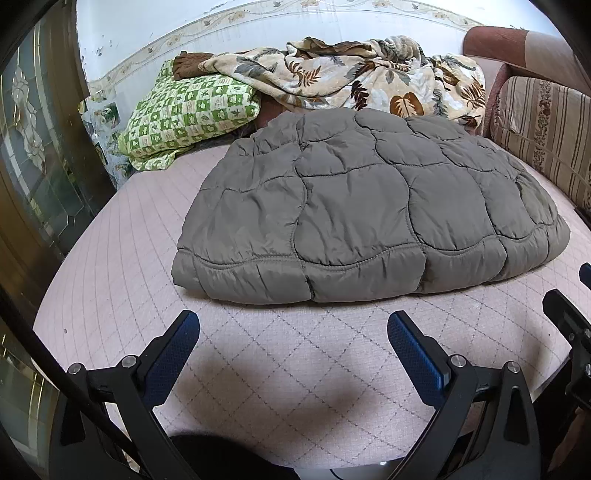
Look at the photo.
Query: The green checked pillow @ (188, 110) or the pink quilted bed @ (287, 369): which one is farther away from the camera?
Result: My answer is the green checked pillow.
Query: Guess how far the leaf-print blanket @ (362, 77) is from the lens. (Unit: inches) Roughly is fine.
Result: Its depth is about 21 in.
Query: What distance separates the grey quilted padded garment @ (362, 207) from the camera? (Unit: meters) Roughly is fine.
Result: The camera is 0.18 m from the grey quilted padded garment @ (362, 207).
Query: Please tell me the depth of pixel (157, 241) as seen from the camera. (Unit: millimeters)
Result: The camera is 335 mm from pixel (157, 241).
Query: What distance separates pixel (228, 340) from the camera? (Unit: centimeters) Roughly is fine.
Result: About 20 cm from the camera.
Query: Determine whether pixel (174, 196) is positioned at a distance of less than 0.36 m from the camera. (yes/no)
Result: No.
